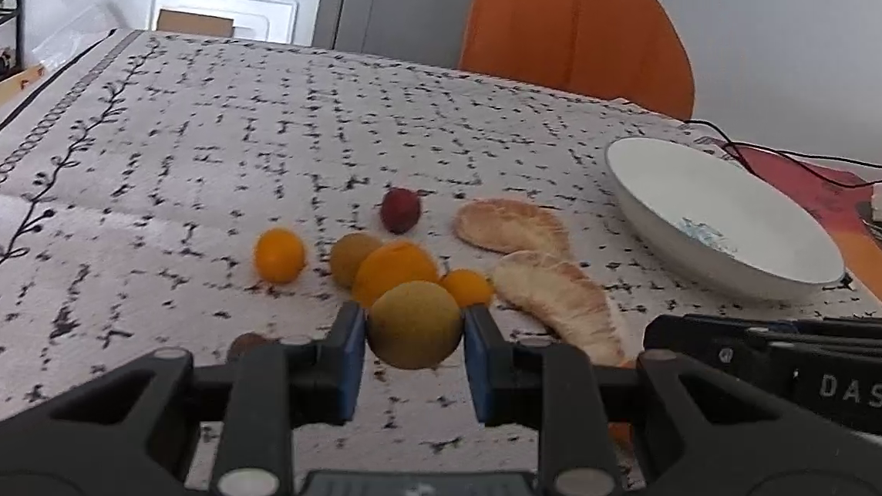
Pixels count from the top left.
1. With respect to the round yellow-green fruit seen at (416, 318), does the red fruit seen at (399, 210) appear down or up in the frame?
Up.
2. With respect to the camera, is the red fruit seen at (399, 210) moved farther or closer when it's brought to the round yellow-green fruit seen at (416, 318)?
Closer.
3. If the white bowl seen at (703, 213) were picked up and set down at the round yellow-green fruit seen at (416, 318), which way would it have moved across the image: left or right?
Left.
4. quick depth q: does the white bowl seen at (703, 213) need to go farther from the cam or closer to the cam to get to the small orange fruit seen at (279, 251)?
Closer.
5. The round yellow-green fruit seen at (416, 318) is the destination. Which way should the small orange fruit seen at (279, 251) be pushed: left or right?
Right.
